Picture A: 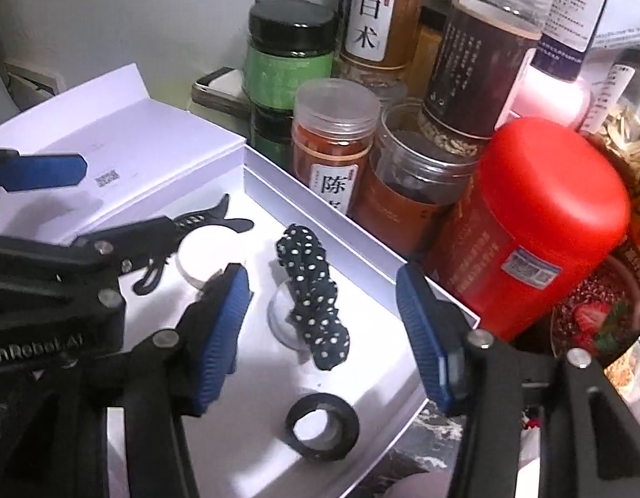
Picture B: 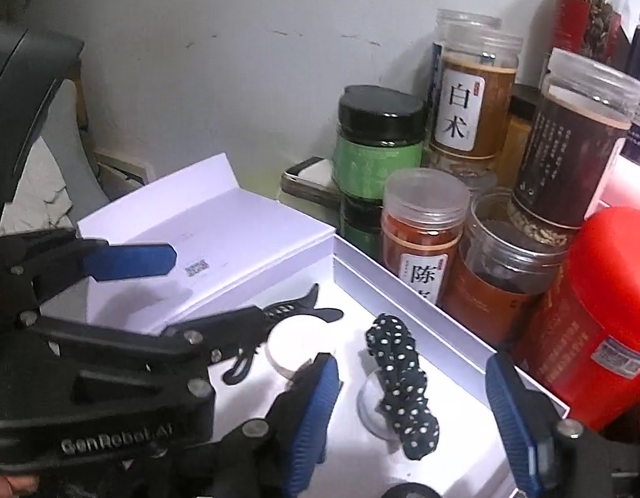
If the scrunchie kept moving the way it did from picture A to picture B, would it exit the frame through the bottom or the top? the bottom
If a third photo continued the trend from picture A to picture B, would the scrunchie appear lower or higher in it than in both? lower
